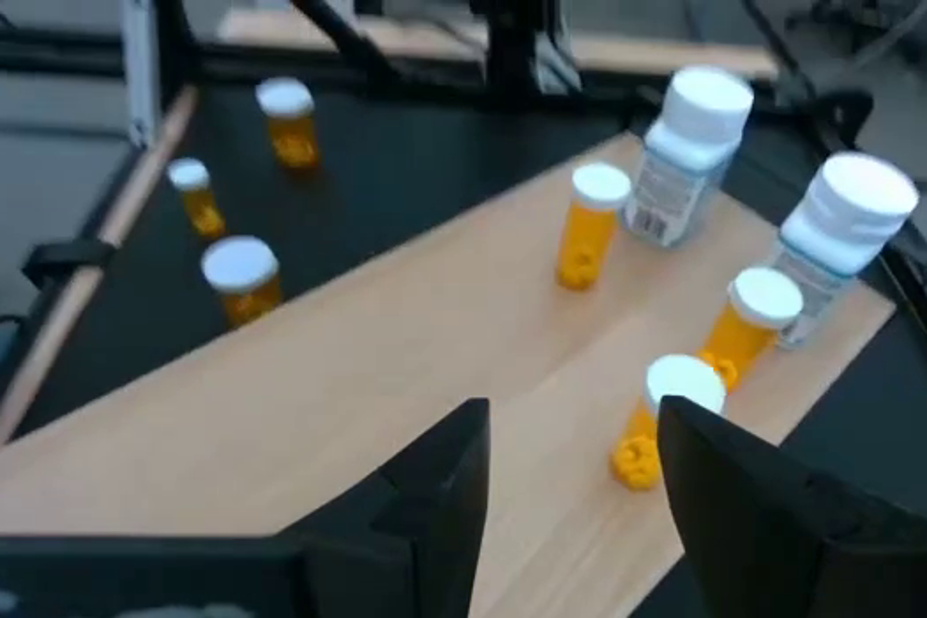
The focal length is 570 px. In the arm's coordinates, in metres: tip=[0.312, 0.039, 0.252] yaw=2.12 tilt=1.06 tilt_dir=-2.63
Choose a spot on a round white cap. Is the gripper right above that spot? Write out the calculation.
Round white cap: at (678, 376)
Where the gripper would land: (523, 586)
Offset right in the image ≈ 0.047 m
Offset up in the image ≈ 0.050 m
Image right, in the arm's axes = (cos(yaw), sin(yaw)) = (cos(2.12), sin(2.12)) = (-0.522, 0.853)
Image up, in the arm's axes = (-sin(yaw), cos(yaw)) = (-0.853, -0.522)
Move = offset right · image right + offset up · image up = 0.047 · (-0.522, 0.853) + 0.050 · (-0.853, -0.522) = (-0.067, 0.014) m
Target = tip + move = (0.312, 0.039) + (-0.067, 0.014) = (0.245, 0.053) m
Length of the move = √((-0.067)² + 0.014²) = 0.068 m
Lined up (within 0.02 m)? 0.068 ≥ 0.02, so no
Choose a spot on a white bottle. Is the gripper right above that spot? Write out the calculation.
White bottle: at (694, 138)
Where the gripper would land: (523, 586)
Offset right in the image ≈ 0.077 m
Offset up in the image ≈ 0.183 m
Image right, in the arm's axes = (cos(yaw), sin(yaw)) = (cos(2.12), sin(2.12)) = (-0.522, 0.853)
Image up, in the arm's axes = (-sin(yaw), cos(yaw)) = (-0.853, -0.522)
Move = offset right · image right + offset up · image up = 0.077 · (-0.522, 0.853) + 0.183 · (-0.853, -0.522) = (-0.196, -0.030) m
Target = tip + move = (0.312, 0.039) + (-0.196, -0.030) = (0.116, 0.009) m
Length of the move = √((-0.196)² + (-0.030)²) = 0.198 m
Lined up (within 0.02 m)? 0.198 ≥ 0.02, so no
